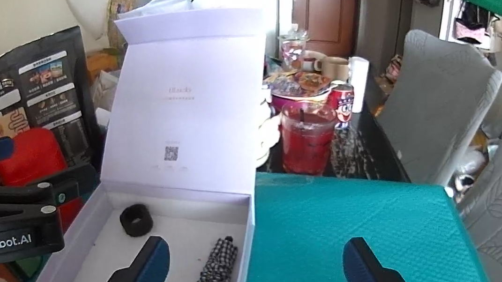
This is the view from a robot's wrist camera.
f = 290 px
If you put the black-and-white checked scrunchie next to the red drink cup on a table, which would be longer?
red drink cup

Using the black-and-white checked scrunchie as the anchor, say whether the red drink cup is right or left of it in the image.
right

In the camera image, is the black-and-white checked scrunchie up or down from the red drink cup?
down

